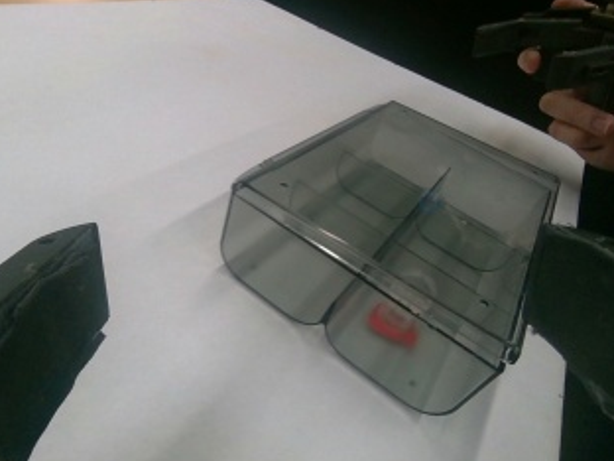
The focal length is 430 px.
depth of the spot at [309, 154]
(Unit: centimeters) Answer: 22.8cm.
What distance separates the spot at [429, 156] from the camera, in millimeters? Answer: 310mm.
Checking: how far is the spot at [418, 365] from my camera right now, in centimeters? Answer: 16.8cm.
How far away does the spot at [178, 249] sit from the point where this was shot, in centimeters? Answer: 20.6cm.
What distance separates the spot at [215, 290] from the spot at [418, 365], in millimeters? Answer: 92mm.
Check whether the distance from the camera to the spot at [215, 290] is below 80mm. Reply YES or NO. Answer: NO.
